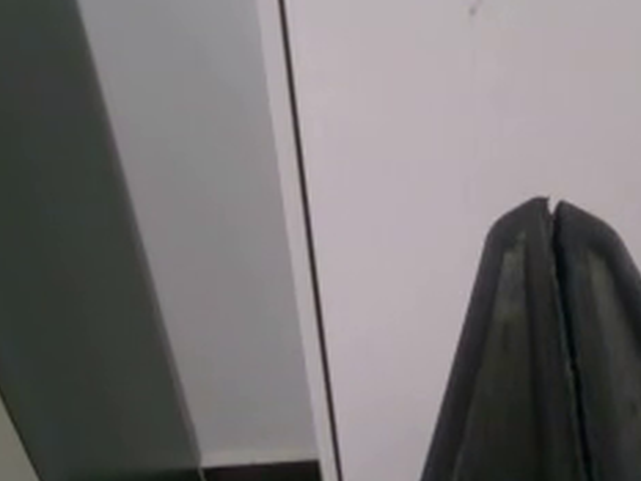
proximity winner the spot at <86, 180> vs the spot at <584, 108> - The spot at <584, 108>.
the spot at <257, 383> depth estimate - 94 cm.
the spot at <248, 325> or the spot at <515, 103> in front - The spot at <515, 103>.
the spot at <111, 476> observed depth - 73 cm.
sensor-to-spot at <207, 317> distance - 88 cm.
true distance the spot at <248, 325> to the spot at <515, 103> - 51 cm.
